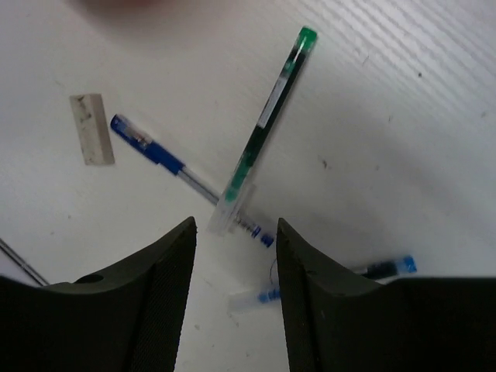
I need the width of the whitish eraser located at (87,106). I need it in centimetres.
Around 2 cm

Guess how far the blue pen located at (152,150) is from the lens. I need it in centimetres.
Around 22 cm

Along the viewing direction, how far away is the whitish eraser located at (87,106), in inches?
Around 9 in

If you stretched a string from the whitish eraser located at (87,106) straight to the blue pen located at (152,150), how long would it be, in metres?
Around 0.06 m

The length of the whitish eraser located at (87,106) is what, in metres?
Around 0.05 m

